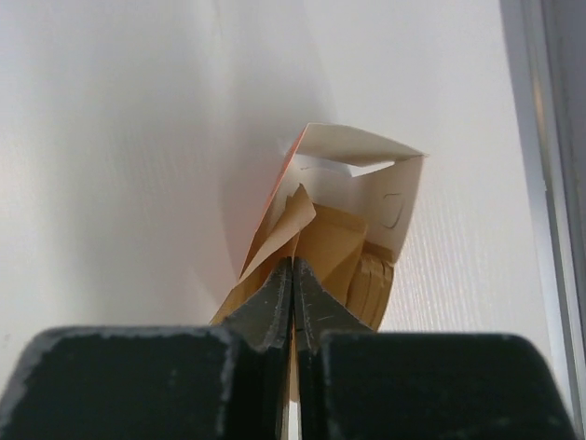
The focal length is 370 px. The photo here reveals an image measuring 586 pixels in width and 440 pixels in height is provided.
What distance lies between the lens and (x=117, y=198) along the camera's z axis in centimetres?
25.9

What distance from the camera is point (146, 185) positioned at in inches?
10.27

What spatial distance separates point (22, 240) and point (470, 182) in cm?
33.4

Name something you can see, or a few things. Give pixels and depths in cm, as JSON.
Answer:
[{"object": "brown coffee filter", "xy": [284, 226], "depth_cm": 16.5}, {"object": "box", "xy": [403, 198], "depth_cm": 17.1}]

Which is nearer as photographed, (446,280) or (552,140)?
(446,280)

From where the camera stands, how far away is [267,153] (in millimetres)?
269

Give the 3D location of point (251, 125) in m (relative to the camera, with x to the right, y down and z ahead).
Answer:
(-0.031, -0.069, 0.267)

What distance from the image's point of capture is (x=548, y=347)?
29.9 centimetres

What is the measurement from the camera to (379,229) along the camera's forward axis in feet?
0.615

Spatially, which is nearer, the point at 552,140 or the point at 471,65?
the point at 471,65

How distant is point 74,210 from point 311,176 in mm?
171

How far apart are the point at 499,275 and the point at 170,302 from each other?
0.850 feet

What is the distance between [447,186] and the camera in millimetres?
284

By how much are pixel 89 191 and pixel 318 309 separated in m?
0.228

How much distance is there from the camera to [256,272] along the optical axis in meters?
0.169

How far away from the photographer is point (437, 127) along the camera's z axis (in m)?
0.281

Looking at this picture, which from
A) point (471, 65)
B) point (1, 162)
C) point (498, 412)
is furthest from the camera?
point (471, 65)

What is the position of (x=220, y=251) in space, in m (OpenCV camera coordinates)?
(-0.053, 0.023, 0.268)
